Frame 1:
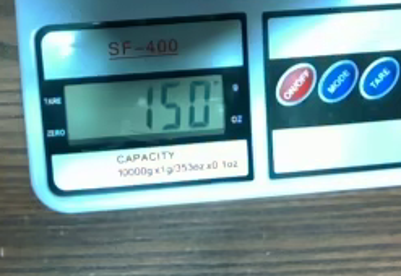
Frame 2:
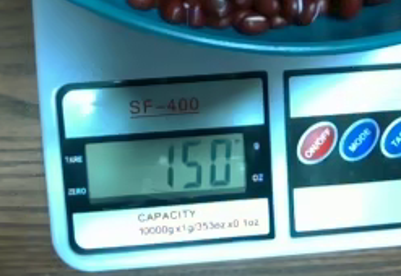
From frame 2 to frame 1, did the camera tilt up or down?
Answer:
down
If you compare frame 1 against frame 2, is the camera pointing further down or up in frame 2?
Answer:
up
